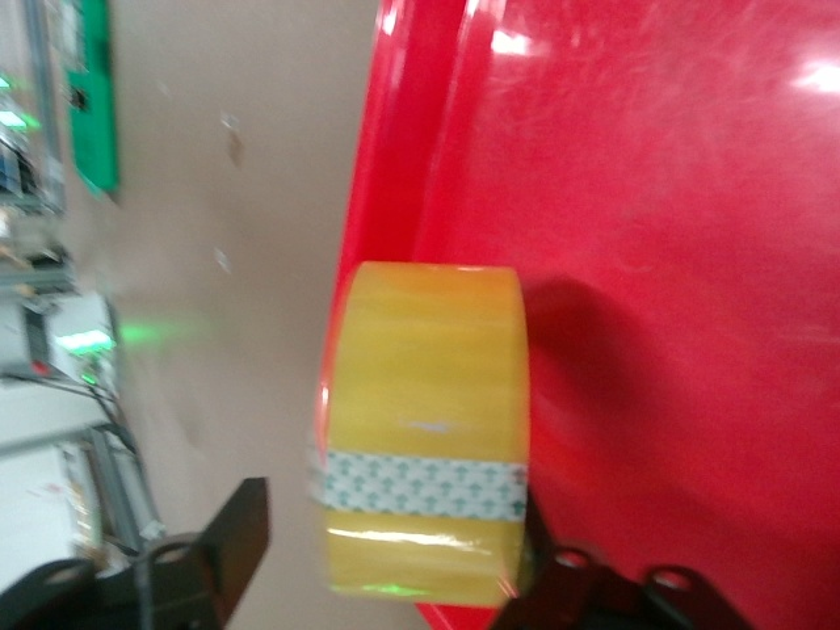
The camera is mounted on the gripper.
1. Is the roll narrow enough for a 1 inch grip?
no
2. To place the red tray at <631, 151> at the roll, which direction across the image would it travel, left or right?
left
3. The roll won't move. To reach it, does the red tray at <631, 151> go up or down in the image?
down
